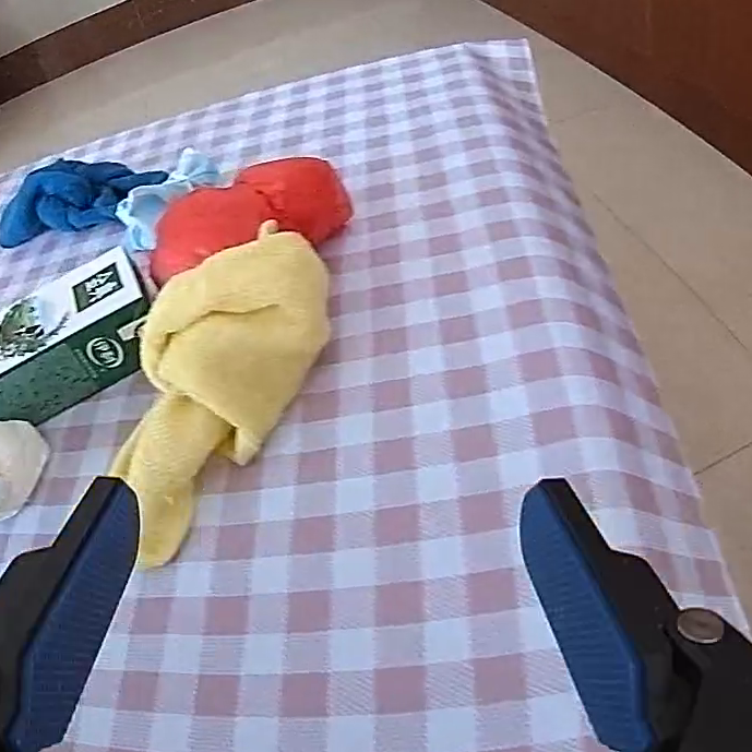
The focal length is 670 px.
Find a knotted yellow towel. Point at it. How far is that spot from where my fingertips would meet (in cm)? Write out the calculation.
Where the fingertips would meet: pixel (332, 495), depth ≈ 12.9 cm
Knotted yellow towel: pixel (231, 339), depth ≈ 24.3 cm
Ahead = object depth - fingertip depth = 24.3 - 12.9 = 11.4 cm
Right of the fingertips ≈ -3.6 cm
Down from the fingertips ≈ -2.6 cm
Straight-line distance = √(ahead² + right² + down²) = √(11.4² + (-3.6)² + (-2.6)²) = 12.2 cm
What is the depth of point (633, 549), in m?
0.182
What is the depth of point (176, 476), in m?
0.235
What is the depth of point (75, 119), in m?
2.015
